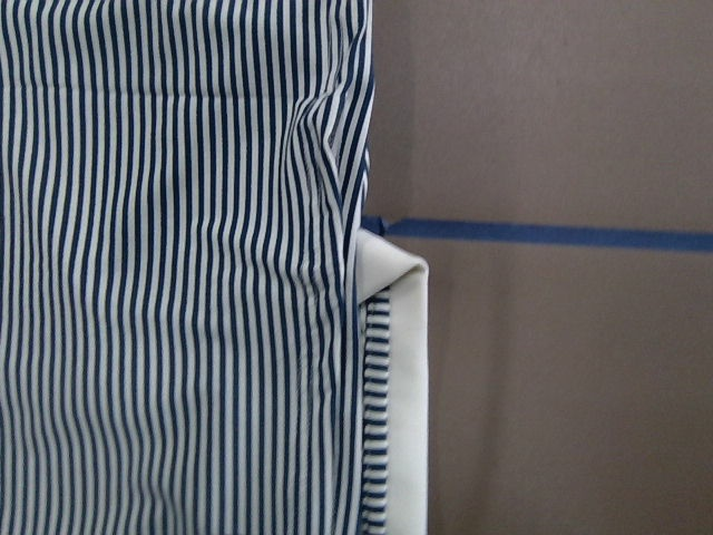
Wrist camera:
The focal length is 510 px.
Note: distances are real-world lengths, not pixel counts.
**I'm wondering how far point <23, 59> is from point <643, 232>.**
32.2 centimetres

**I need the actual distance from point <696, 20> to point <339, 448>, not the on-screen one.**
27.7 centimetres

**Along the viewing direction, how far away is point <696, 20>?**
25.8 centimetres

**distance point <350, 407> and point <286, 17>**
19.0 centimetres

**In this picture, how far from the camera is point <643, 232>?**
25.3 centimetres

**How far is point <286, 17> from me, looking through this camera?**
25.0 centimetres

